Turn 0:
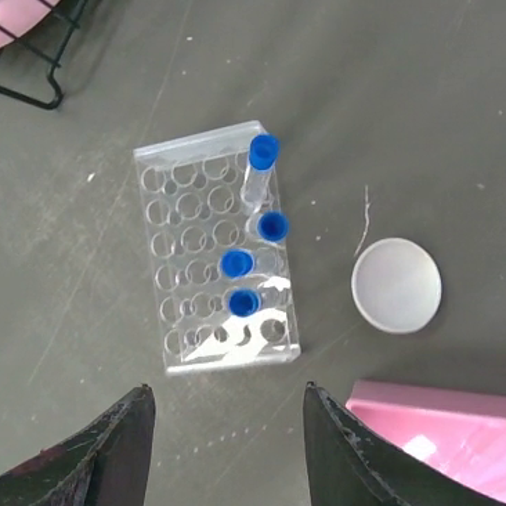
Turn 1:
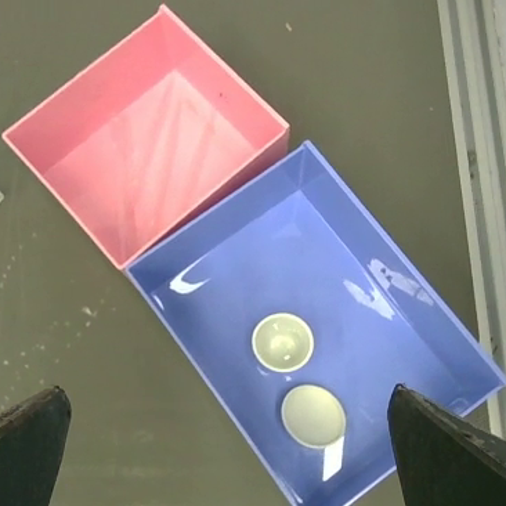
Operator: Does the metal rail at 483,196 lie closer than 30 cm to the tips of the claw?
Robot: No
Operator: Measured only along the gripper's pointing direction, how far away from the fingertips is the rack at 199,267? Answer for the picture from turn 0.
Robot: 14.2 cm ahead.
